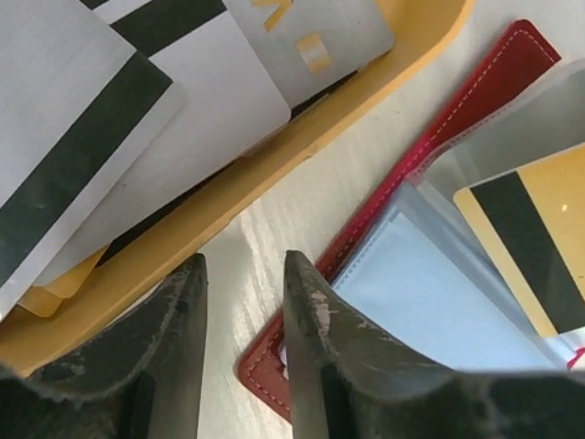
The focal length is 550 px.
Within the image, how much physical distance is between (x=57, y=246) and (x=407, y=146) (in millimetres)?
116

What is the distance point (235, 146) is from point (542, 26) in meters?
0.131

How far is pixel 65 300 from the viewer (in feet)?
0.463

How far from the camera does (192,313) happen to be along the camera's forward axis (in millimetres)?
106

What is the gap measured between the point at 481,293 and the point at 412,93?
0.070 meters

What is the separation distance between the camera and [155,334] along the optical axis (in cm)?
8.9

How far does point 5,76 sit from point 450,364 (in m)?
0.157

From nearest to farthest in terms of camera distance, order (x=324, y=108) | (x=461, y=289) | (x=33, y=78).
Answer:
(x=33, y=78) < (x=324, y=108) < (x=461, y=289)

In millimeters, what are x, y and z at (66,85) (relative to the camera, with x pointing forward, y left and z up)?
(137, 59, 35)

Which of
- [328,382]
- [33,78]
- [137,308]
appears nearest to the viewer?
[328,382]

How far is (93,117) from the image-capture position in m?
0.139

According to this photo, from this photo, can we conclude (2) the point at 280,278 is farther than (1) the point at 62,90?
Yes

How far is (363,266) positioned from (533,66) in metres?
0.099

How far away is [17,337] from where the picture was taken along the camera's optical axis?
135 mm

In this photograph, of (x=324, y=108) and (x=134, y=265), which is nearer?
(x=134, y=265)

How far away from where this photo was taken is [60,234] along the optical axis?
0.451 feet

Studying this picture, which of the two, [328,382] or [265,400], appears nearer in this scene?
[328,382]

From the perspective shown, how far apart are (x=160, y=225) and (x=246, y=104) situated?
0.041 meters

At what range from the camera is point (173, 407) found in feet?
0.277

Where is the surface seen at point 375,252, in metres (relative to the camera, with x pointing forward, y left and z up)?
(0.174, -0.026, -0.010)

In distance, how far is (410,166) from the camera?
0.608 feet

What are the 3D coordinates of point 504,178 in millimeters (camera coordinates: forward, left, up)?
(153, -57, 11)

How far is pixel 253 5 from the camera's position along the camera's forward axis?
15.6cm
